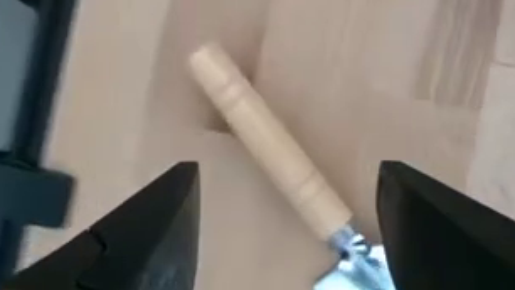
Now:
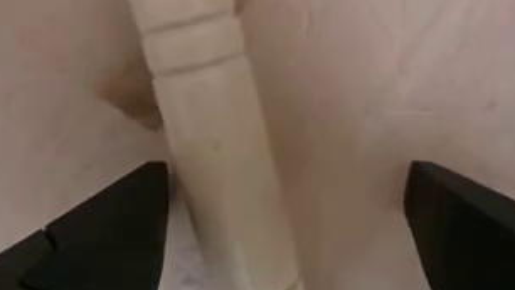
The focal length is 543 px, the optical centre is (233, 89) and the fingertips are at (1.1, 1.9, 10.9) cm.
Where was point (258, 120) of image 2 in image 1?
[273, 118]
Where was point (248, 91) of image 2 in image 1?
[260, 105]
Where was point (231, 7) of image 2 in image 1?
[240, 76]
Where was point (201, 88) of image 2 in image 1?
[240, 112]
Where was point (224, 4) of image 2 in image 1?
[237, 76]
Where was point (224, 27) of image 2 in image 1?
[239, 85]
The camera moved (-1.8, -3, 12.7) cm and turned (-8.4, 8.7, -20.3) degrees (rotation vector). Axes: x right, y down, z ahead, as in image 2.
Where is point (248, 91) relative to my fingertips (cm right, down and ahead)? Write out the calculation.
Same point in image 1: (260, 105)
Lens distortion: small
Without the rotation = (260, 105) rotated by (8.4, -8.7, 20.3) degrees = (186, 20)
Disparity in y = 20 - 91 = -71 px
Pixels from centre = 20 - 89 = -69 px
Depth = (focal length * move down - pixels from centre * move ahead) / disparity = (543 * (-3) - (-69) * 12.7) / (-71) = (-1629 - (-876.3)) / (-71) = -752.7 / (-71) = 10.6 cm
Right of the camera = (x - centre x) * depth / focal length = (248 - 233) * 10.6 / 543 = 0.3 cm
Down from the camera = (y - centre y) * depth / focal length = (91 - 89) * 10.6 / 543 = 0.0 cm
Offset = (right, down, depth) - fingertips = (0.3, 0.0, 10.6) - (1.1, 1.9, 10.9) = (-0.8, -1.9, -0.3) cm
Would closing now pinch that exact spot? maybe
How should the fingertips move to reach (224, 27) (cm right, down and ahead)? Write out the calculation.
Same point in image 1: (239, 85)
Lens distortion: too large to triangulate
Depth ≈ 9.8 cm
Right of the camera = (x - centre x) * depth / focal length = (224 - 233) * 9.8 / 543 = -0.2 cm
Down from the camera = (y - centre y) * depth / focal length = (27 - 89) * 9.8 / 543 = -1.1 cm
Offset = (right, down, depth) - fingertips = (-0.2, -1.1, 9.8) - (1.1, 1.9, 10.9) = (-1.3, -3.0, -1.1) cm
Would closing now pinch that exact spot? no
